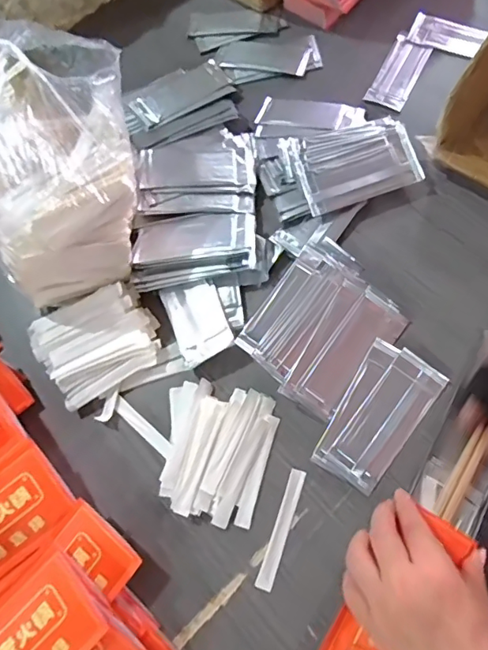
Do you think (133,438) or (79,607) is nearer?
(79,607)

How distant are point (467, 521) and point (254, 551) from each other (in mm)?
173

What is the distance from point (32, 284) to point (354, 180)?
1.066ft

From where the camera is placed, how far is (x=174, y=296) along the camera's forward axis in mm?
494

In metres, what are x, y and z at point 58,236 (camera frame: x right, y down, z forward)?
(-0.156, -0.079, 0.431)

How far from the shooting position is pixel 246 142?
53.1 centimetres

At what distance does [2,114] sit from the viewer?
0.452m

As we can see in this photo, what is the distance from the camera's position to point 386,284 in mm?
465

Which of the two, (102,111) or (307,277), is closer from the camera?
(102,111)

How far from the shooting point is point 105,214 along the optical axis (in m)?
0.441

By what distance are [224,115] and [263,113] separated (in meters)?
0.048

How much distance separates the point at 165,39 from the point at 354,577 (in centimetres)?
64.3

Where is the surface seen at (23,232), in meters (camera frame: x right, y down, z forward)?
(-0.187, -0.083, 0.435)

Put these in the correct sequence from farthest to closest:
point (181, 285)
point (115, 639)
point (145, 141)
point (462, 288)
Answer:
1. point (145, 141)
2. point (181, 285)
3. point (462, 288)
4. point (115, 639)

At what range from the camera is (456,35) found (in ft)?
1.777

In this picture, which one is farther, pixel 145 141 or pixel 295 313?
pixel 145 141

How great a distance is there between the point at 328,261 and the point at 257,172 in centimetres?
13.6

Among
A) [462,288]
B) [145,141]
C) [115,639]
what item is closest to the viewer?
[115,639]

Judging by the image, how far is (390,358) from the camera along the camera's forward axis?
1.440ft

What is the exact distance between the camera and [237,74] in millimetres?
587

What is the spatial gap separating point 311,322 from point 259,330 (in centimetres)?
5.0

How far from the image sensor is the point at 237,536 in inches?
16.82

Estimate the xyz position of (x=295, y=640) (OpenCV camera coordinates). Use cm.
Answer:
(4.3, 23.9, 39.7)
